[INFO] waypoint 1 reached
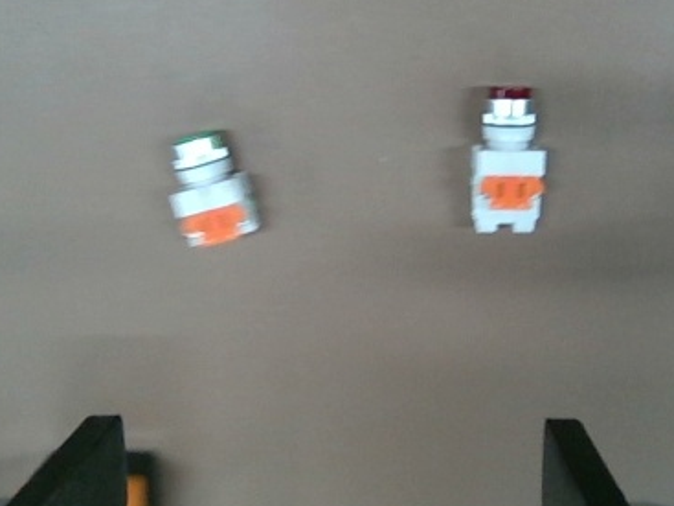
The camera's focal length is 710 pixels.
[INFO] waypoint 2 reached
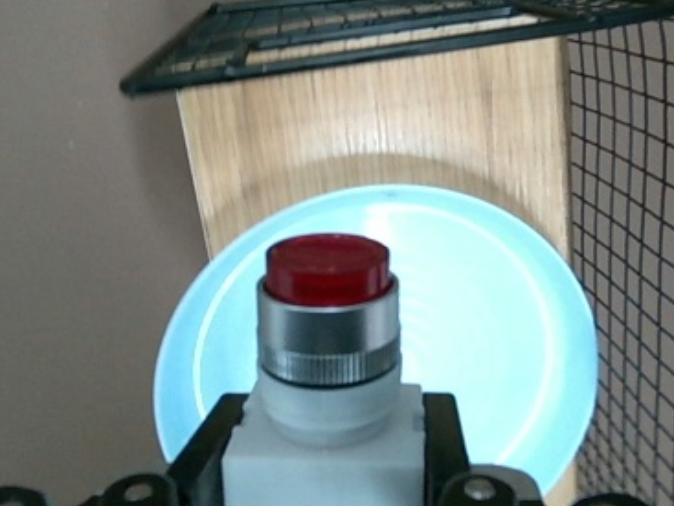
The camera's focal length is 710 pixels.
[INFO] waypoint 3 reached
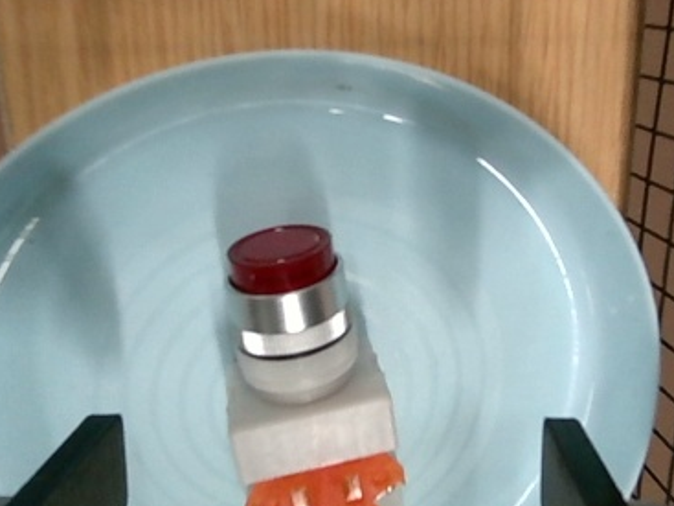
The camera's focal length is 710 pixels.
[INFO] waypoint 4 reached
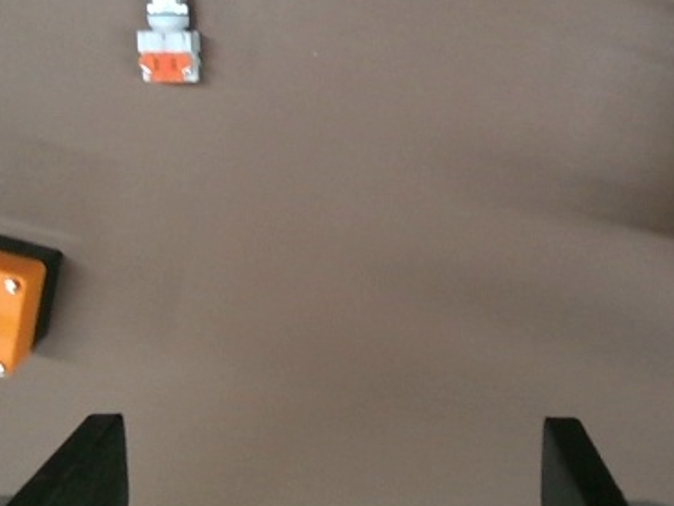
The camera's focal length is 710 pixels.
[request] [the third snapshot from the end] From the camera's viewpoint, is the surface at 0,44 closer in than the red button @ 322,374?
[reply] no
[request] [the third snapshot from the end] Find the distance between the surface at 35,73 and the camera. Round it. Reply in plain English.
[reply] Somewhere near 0.41 meters.
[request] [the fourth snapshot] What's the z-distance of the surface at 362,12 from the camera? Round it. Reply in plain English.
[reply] The depth is 0.50 meters.
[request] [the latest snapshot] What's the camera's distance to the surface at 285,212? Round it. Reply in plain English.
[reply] Close to 0.54 meters.
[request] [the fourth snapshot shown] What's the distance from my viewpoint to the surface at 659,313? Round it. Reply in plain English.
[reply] The surface at 659,313 sits about 0.56 meters away.
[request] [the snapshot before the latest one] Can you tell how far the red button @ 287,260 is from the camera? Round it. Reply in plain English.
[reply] It's roughly 0.16 meters from the lens.
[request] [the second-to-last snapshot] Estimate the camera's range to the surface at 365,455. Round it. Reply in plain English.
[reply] It's about 0.18 meters away.
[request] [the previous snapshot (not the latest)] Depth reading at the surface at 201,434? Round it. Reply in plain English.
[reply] Looks like 0.19 meters.
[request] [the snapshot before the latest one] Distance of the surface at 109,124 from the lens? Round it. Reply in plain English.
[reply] Looks like 0.15 meters.
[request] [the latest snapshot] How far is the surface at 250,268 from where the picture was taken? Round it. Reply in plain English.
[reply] Somewhere near 0.56 meters.
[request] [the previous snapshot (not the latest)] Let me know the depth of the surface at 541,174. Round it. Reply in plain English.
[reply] Approximately 0.16 meters.
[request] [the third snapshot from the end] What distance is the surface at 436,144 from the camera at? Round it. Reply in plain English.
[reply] Estimated at 0.28 meters.
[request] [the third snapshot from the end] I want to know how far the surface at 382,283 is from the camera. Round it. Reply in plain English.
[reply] 0.14 meters.
